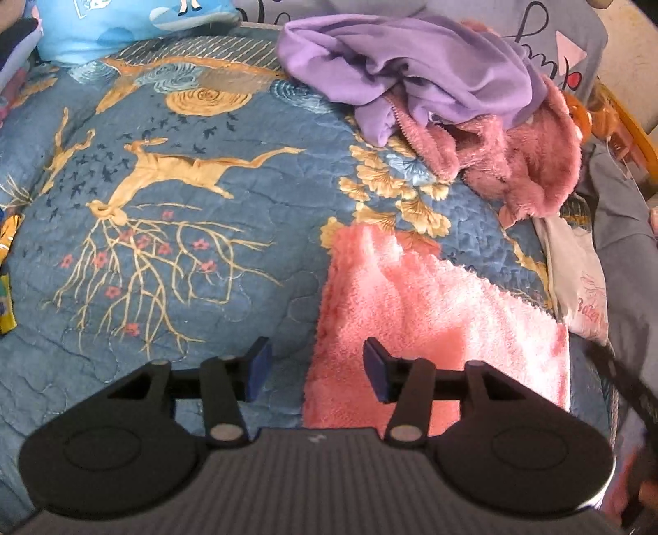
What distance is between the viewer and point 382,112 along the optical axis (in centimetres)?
30.9

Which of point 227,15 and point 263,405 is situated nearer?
point 263,405

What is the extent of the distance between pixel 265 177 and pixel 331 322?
0.448 feet

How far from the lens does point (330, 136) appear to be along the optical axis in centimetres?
30.3

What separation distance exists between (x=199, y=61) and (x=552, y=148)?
1.633ft

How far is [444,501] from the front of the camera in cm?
4.0

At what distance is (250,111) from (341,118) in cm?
10.7

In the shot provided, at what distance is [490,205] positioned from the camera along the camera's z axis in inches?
13.93

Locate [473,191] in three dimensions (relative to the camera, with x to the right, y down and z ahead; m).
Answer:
(0.207, -0.103, 0.355)

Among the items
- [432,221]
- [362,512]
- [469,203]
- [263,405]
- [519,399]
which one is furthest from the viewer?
[469,203]

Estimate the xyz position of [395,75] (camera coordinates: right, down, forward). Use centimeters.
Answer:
(9.0, -22.1, 29.1)

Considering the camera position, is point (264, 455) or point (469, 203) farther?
point (469, 203)

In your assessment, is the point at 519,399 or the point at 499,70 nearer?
the point at 519,399

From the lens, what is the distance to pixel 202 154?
0.244m

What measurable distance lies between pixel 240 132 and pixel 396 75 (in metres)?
0.188

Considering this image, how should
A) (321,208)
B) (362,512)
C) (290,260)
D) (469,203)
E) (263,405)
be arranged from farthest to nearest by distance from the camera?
(469,203), (321,208), (290,260), (263,405), (362,512)

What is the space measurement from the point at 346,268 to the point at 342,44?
0.273 meters

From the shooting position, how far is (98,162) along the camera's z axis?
0.218m

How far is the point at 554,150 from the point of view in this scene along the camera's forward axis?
0.298 m

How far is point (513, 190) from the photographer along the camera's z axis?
1.084 ft

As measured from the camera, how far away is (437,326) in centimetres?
17.4

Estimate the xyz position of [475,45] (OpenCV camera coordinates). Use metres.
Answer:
(0.212, -0.297, 0.283)

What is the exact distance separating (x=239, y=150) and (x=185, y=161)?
51 mm
